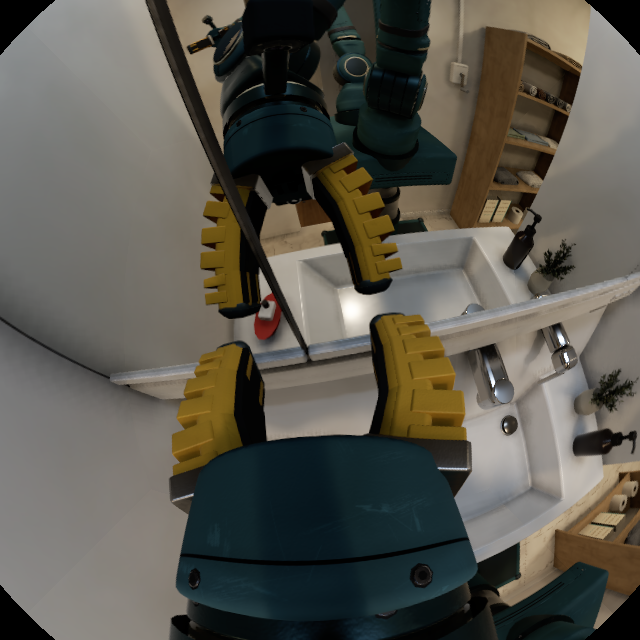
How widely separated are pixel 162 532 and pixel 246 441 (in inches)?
10.15

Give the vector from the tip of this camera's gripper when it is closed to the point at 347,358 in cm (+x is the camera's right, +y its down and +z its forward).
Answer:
(2.3, 0.7, 6.7)

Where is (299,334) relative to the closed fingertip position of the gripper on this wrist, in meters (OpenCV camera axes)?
(-0.010, -0.013, 0.038)

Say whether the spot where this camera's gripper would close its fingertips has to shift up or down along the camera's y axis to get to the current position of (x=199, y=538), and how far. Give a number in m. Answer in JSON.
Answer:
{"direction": "down", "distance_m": 0.016}

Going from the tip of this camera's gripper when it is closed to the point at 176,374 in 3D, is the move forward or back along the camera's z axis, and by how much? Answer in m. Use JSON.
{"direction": "forward", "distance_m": 0.048}

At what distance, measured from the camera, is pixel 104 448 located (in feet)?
0.462

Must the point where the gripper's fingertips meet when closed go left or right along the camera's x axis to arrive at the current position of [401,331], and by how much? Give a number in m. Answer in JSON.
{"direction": "right", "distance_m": 0.036}

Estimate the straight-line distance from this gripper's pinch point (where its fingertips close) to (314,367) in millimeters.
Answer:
72

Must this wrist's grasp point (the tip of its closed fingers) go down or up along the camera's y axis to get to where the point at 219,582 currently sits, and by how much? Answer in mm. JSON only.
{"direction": "down", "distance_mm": 16}

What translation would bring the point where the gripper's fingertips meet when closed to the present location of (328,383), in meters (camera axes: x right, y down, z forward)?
(0.013, 0.056, 0.185)

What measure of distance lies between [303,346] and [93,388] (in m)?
0.193

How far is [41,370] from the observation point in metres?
0.098

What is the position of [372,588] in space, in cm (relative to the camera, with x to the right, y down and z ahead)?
(0.7, 3.5, 1.8)

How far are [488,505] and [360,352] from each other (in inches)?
21.32

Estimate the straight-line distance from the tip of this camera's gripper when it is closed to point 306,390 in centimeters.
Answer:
20.2

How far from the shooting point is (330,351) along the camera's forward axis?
0.159 metres

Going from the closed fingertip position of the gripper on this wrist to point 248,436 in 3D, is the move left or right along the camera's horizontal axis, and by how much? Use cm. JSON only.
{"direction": "left", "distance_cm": 1.9}

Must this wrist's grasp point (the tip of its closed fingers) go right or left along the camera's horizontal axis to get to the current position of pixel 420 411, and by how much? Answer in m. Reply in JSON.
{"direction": "right", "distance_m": 0.031}

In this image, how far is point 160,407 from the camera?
0.787 ft

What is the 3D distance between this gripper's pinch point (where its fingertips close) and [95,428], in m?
0.204
